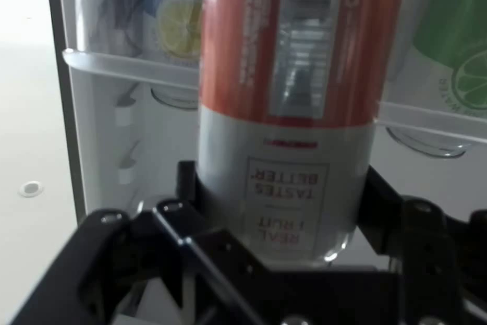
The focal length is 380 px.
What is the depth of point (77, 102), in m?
0.242
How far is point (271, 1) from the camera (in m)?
0.111
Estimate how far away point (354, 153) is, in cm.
12.7
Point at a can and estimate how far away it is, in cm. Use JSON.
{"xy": [302, 3], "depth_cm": 10.9}
